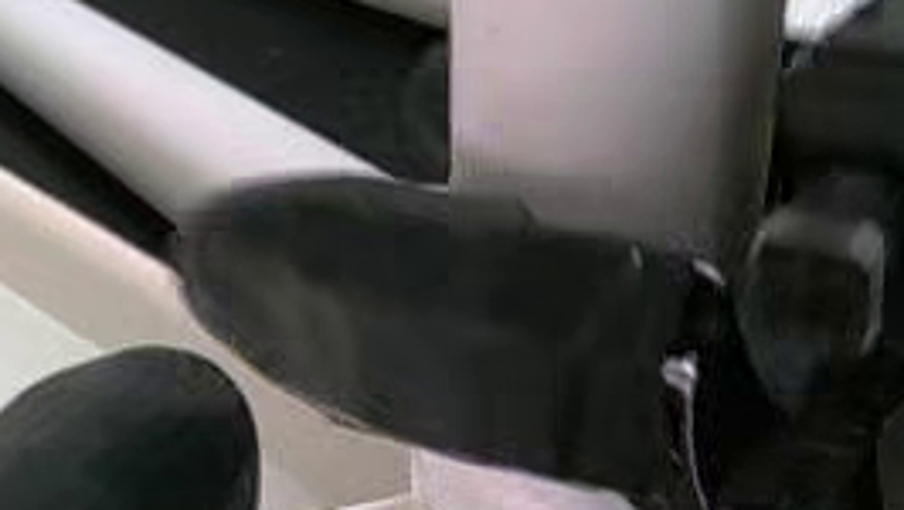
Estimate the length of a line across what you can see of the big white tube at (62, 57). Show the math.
True size ≈ 2.7 cm
Endpoints: (34, 108), (91, 8)
Size in the image = √((91 − 34)² + (108 − 8)²) = 115 px
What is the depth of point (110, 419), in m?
0.086
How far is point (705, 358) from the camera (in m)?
0.113
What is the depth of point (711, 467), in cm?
11.6
